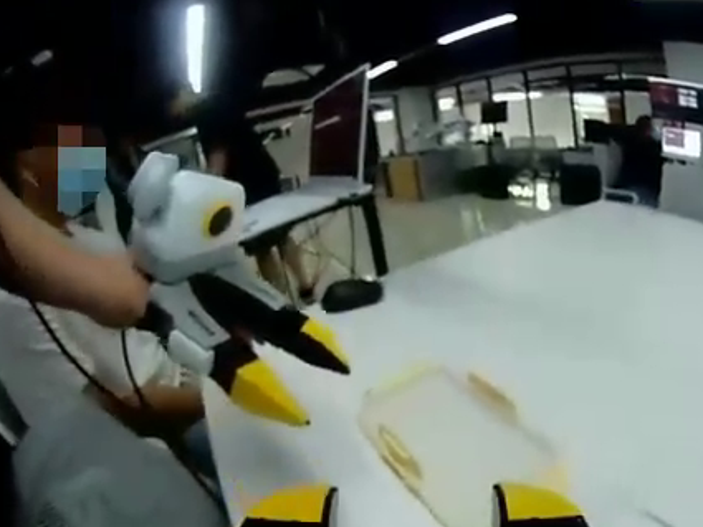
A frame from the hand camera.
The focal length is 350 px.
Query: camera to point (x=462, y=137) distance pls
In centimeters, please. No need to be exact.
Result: It's 508 centimeters away.
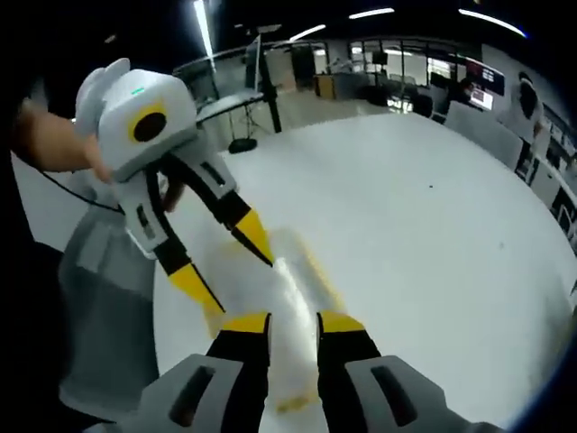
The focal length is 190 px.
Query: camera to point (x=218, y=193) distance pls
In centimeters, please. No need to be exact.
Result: It's 14 centimeters away.
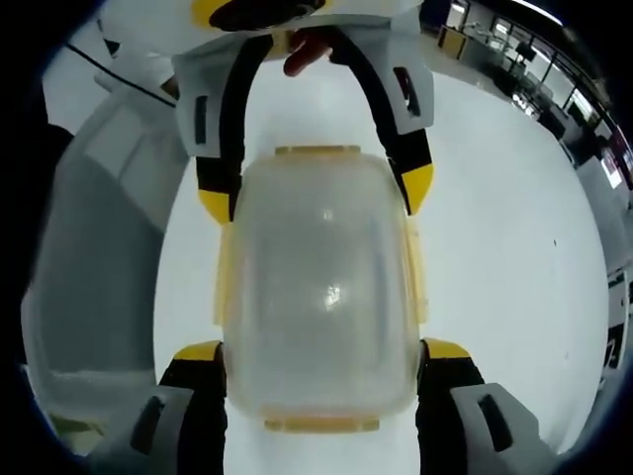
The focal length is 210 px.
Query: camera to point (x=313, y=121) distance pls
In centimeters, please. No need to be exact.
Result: It's 25 centimeters away.
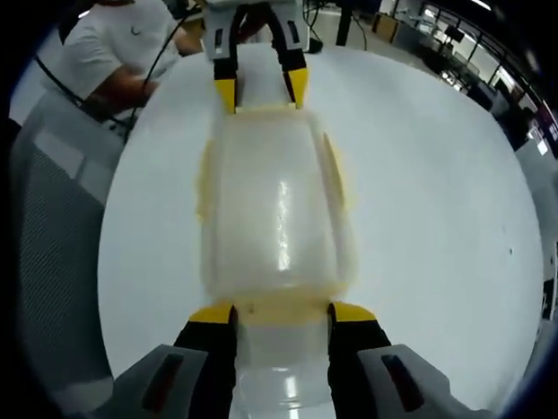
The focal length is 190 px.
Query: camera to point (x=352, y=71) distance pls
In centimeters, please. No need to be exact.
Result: It's 25 centimeters away.
